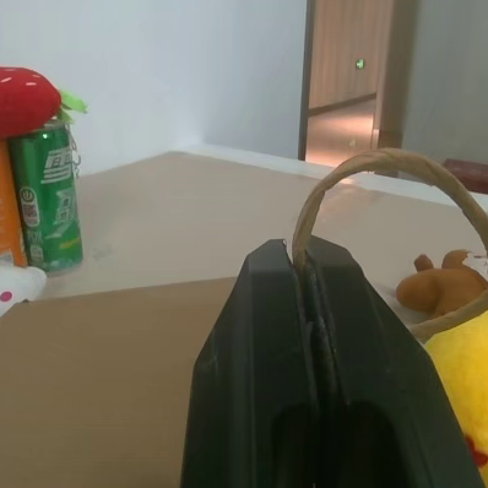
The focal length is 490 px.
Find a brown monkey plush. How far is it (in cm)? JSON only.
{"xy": [446, 283], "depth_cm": 39.8}
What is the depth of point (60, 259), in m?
0.47
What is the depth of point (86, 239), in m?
0.55
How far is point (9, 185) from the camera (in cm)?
43.0
